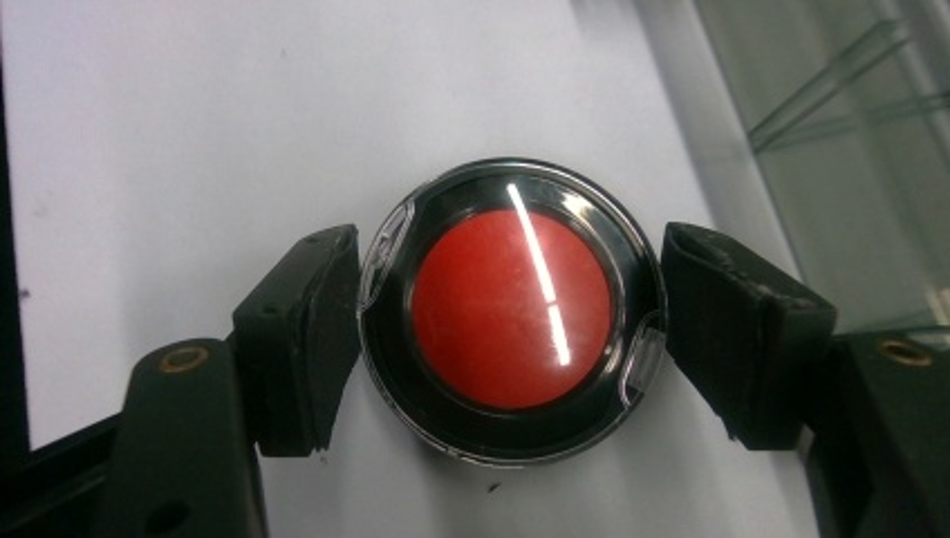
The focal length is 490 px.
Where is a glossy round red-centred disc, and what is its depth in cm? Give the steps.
Location: (509, 305)
Edges: (411, 310), (610, 310)
Size in the image = 610 − 411 = 199 px
Physical size ≈ 3.6 cm
Depth = focal length × physical size ÷ size in the image = 490 × 3.6 ÷ 199 = 8.9 cm
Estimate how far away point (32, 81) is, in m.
0.121
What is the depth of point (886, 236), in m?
0.111
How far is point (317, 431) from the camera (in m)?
0.070
